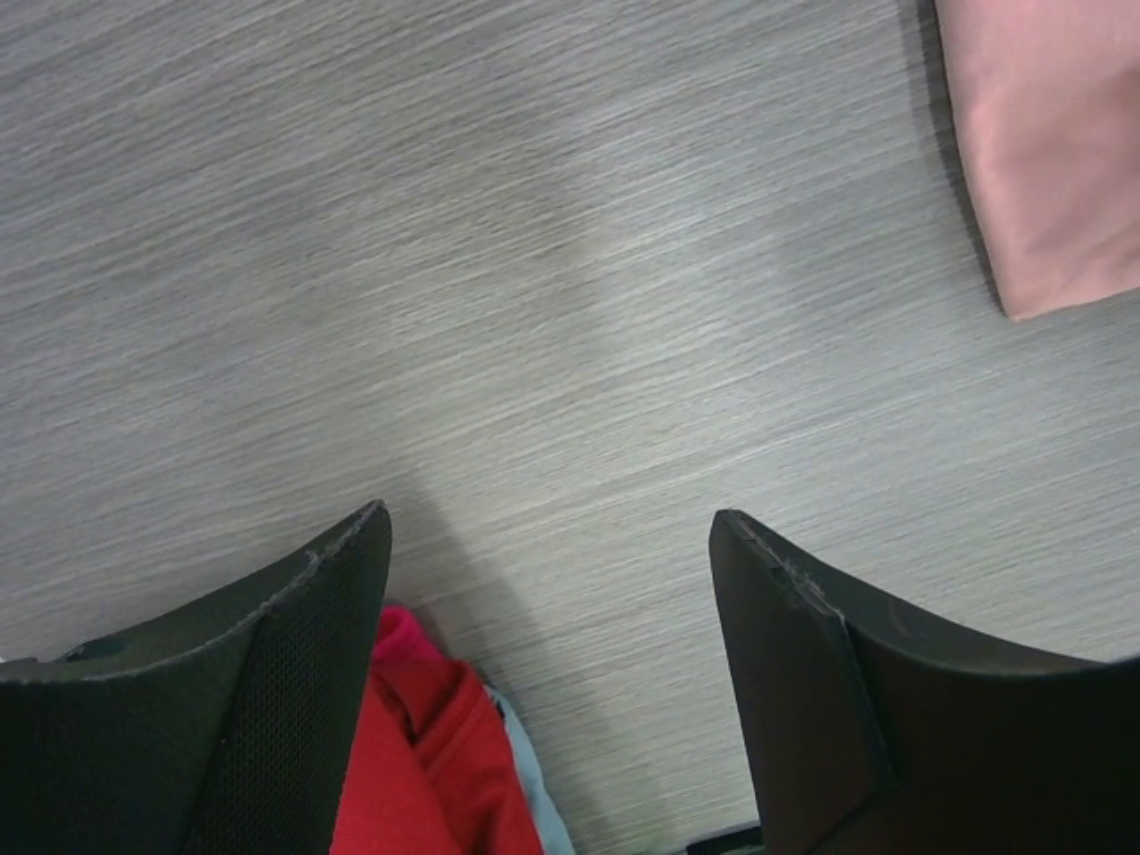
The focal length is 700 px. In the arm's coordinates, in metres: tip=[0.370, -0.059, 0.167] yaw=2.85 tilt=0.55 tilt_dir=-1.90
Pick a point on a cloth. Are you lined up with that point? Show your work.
Cloth: at (433, 788)
Going straight down, the gripper lands at: (550, 357)
Gap right in the image: about -0.047 m
Gap up in the image: about -0.155 m
Image right, in the arm's axes = (cos(yaw), sin(yaw)) = (cos(2.85), sin(2.85)) = (-0.958, 0.287)
Image up, in the arm's axes = (-sin(yaw), cos(yaw)) = (-0.287, -0.958)
Move = gap right * image right + gap up * image up = -0.047 * (-0.958, 0.287) + (-0.155) * (-0.287, -0.958) = (0.090, 0.135) m
Goal = tip + move = (0.370, -0.059) + (0.090, 0.135) = (0.460, 0.076) m
Length of the move = sqrt(0.090^2 + 0.135^2) = 0.162 m
Lined up (within 0.02 m)? 0.162 >= 0.02, so no
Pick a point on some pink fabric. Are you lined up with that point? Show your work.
Pink fabric: at (1042, 72)
Going straight down, the gripper lands at: (550, 357)
Gap right in the image: about 0.185 m
Gap up in the image: about 0.109 m
Image right, in the arm's axes = (cos(yaw), sin(yaw)) = (cos(2.85), sin(2.85)) = (-0.958, 0.287)
Image up, in the arm's axes = (-sin(yaw), cos(yaw)) = (-0.287, -0.958)
Move = gap right * image right + gap up * image up = 0.185 * (-0.958, 0.287) + 0.109 * (-0.287, -0.958) = (-0.209, -0.051) m
Goal = tip + move = (0.370, -0.059) + (-0.209, -0.051) = (0.161, -0.110) m
Length of the move = sqrt((-0.209)^2 + (-0.051)^2) = 0.215 m
Lined up (within 0.02 m)? 0.215 >= 0.02, so no
